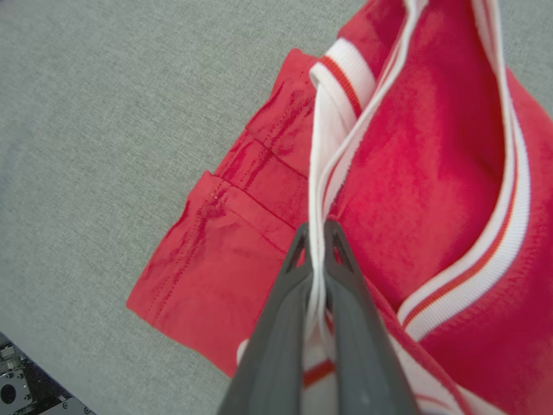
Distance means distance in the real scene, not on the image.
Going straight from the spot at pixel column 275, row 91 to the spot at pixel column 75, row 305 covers 18 centimeters.
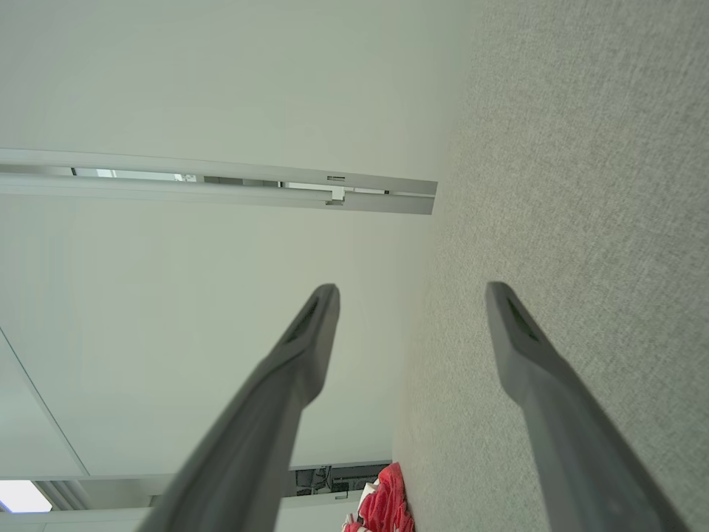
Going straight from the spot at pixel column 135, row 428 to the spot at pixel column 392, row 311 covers 81 centimeters.
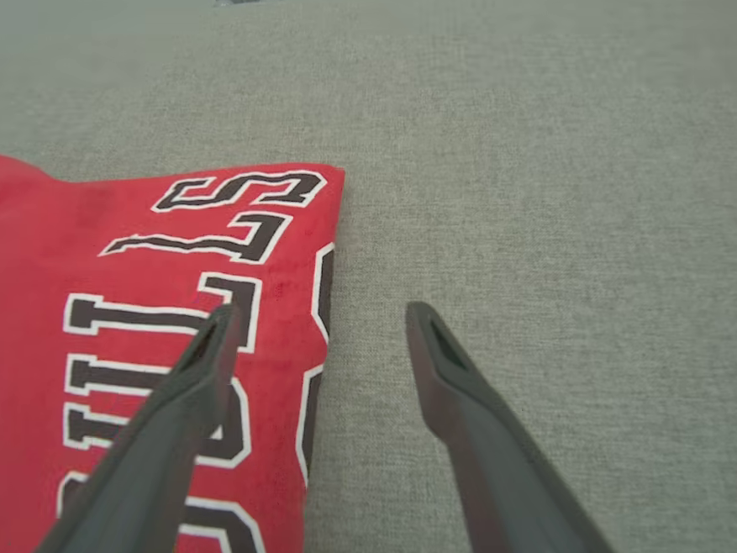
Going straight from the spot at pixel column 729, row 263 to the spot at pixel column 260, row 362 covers 19 centimeters.
